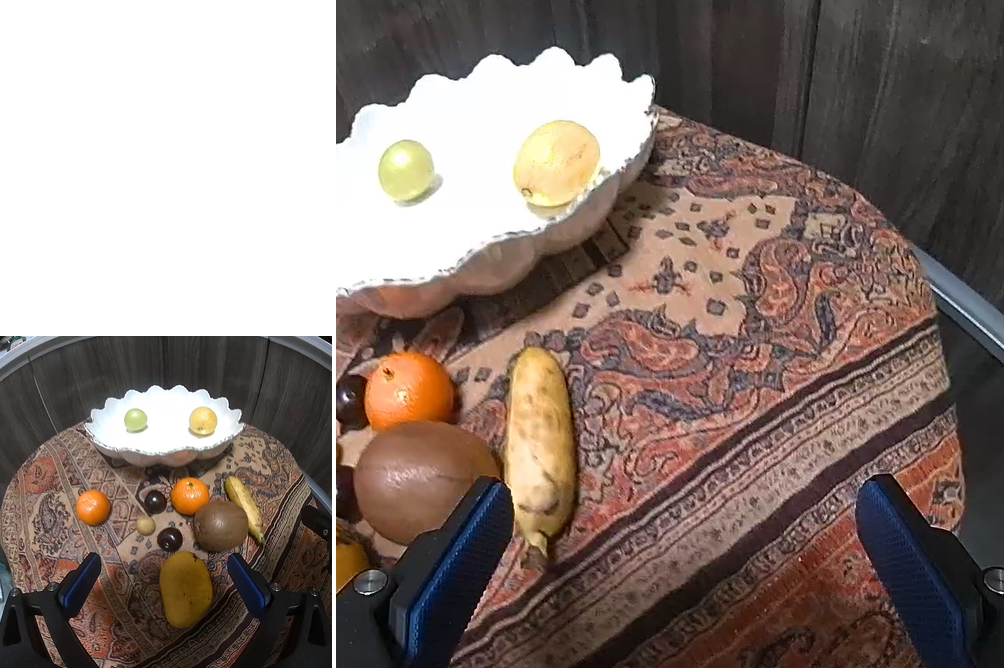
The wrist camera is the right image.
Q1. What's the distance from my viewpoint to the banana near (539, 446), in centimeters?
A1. Roughly 19.1 centimeters from the viewpoint.

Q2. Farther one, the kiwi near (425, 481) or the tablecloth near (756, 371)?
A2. The farther one is the tablecloth.

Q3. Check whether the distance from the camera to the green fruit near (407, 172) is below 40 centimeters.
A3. Yes

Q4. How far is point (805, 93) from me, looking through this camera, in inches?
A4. 13.9 inches from the camera.

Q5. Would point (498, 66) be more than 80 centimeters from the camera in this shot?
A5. No

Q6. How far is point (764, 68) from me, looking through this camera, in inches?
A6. It's roughly 14.6 inches from the lens.

